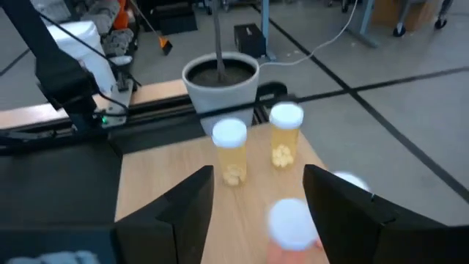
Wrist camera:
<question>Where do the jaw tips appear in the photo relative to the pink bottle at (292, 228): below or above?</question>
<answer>Above.</answer>
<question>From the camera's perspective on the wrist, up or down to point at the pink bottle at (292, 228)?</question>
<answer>Down.</answer>
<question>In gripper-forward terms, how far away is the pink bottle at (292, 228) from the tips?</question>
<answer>0.6 centimetres.</answer>
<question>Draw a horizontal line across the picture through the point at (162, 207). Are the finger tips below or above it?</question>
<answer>Above.</answer>
